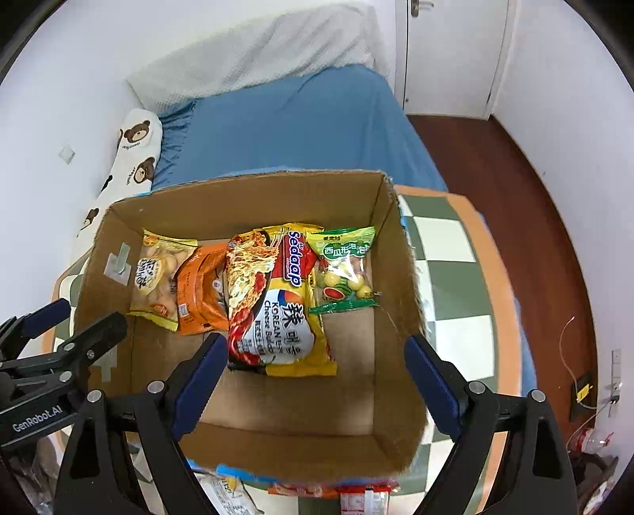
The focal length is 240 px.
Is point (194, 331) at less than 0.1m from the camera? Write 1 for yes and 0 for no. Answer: 0
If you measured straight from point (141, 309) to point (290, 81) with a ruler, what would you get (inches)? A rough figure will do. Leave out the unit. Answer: 52
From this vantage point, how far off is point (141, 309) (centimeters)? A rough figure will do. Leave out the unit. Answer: 26
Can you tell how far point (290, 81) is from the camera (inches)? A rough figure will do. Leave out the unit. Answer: 42
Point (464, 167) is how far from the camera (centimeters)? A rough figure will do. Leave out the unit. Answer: 129
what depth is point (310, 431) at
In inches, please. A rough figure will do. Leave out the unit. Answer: 9
